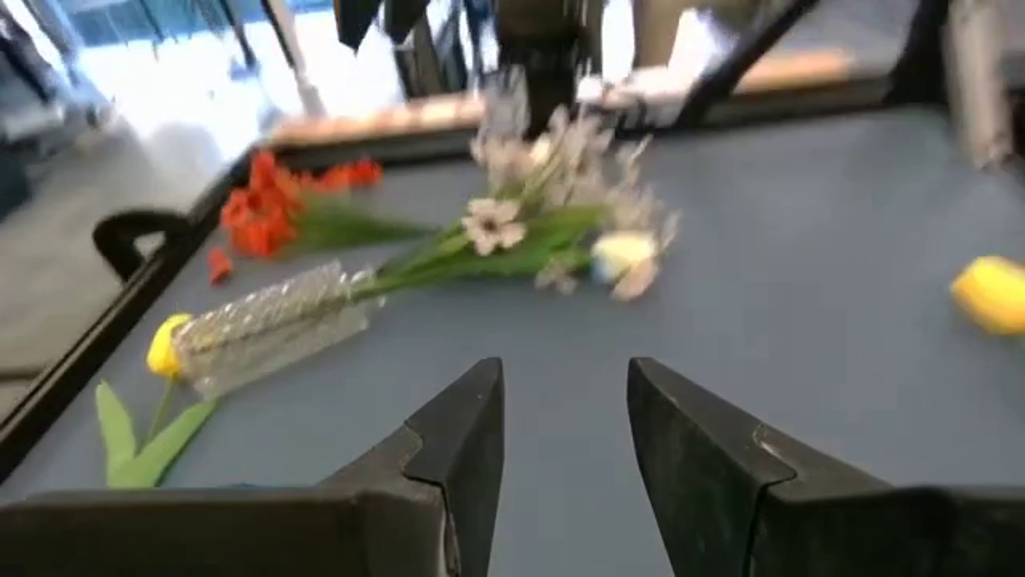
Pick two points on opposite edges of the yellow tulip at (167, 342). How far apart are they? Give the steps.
True span ≈ 4.6 cm
Edge pixels: (160, 376), (174, 314)
Span in pixels = √((174 - 160)² + (376 - 314)²) = 64 px
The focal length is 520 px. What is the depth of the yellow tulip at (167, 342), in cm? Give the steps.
Distance from the camera = focal length · true span / span in pixels = 520 · 4.6 / 64 = 37.4 cm
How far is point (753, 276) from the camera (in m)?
0.374
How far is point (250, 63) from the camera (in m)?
3.723
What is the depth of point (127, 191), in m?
2.621
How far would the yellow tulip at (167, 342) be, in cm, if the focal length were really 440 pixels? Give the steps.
Distance from the camera = focal length · true span / span in pixels = 440 · 4.6 / 64 = 31.6 cm
